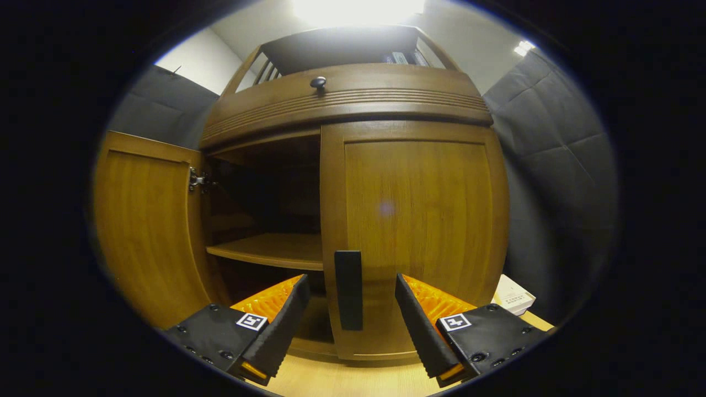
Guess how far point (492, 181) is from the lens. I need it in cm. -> 19.2
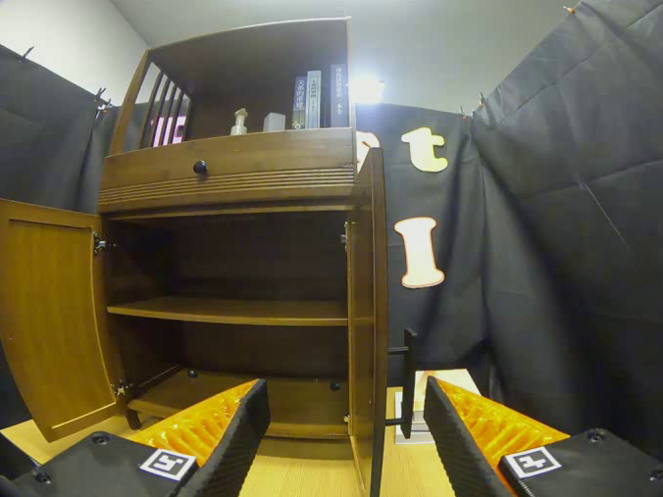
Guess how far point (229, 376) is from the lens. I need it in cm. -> 80.1
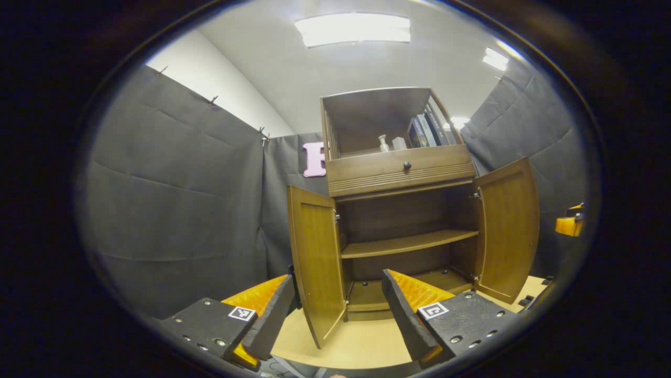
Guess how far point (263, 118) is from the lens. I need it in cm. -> 224.1
